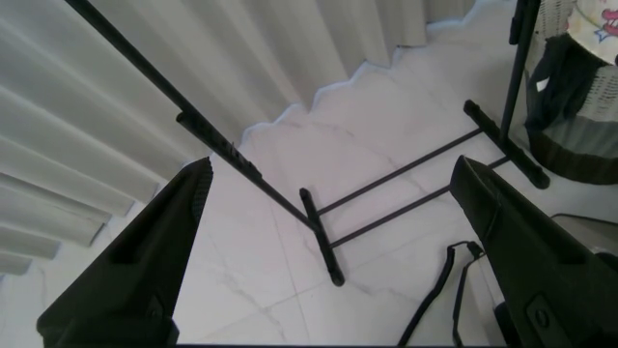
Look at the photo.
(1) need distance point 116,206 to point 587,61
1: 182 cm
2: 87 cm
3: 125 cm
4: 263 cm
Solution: 1: 182 cm
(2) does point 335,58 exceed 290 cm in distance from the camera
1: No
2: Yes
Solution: 1: No
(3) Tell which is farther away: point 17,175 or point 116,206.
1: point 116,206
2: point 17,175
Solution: 1: point 116,206
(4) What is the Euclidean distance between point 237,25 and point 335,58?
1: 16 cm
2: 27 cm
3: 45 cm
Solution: 3: 45 cm
